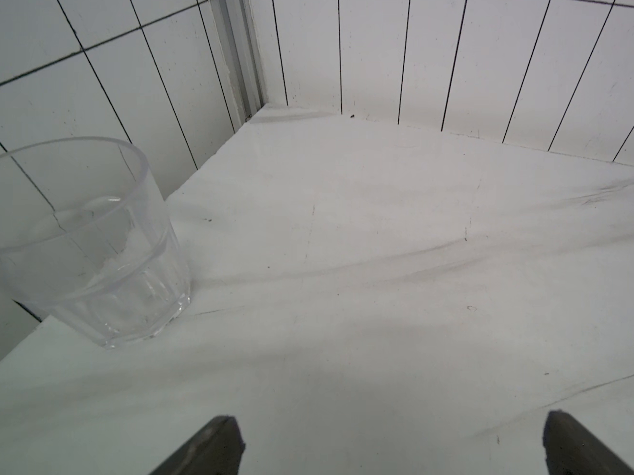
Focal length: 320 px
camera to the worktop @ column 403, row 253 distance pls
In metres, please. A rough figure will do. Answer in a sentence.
It's roughly 0.24 m from the lens.
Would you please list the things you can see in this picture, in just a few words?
Clear cup, white surface, lined white walls, dark gripper tips
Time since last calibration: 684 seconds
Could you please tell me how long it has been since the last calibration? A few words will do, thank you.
684 seconds
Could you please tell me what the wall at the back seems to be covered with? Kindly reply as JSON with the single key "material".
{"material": "white tiles or panels with dark lines"}
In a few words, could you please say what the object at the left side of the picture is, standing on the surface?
A clear, empty cup
